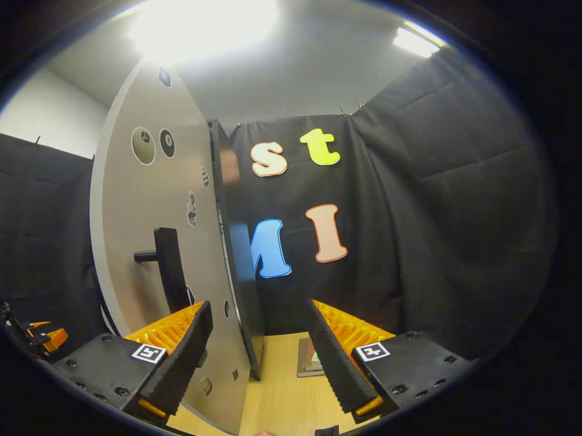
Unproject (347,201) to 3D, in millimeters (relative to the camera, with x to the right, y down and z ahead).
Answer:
(263, -87, 874)

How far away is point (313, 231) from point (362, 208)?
0.258 meters

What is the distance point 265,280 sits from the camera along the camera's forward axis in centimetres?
82.0

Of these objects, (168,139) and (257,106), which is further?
(257,106)

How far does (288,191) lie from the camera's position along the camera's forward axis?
89.1 centimetres

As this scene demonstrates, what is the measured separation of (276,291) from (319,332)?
0.767m

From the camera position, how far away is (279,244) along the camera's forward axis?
84.6 cm

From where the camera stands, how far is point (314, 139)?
3.067ft

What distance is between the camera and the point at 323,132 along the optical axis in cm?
94.3

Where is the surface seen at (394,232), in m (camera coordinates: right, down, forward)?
(0.476, 0.069, 0.793)

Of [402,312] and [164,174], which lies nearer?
[164,174]

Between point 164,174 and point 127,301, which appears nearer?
point 127,301

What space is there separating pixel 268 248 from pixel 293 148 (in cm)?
57.6

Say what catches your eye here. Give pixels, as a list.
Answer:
- door (159, 242)

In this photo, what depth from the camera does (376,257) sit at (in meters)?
0.816

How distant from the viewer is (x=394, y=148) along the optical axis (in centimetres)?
74.9

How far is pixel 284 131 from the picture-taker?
0.965 meters

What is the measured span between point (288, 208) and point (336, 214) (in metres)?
0.223
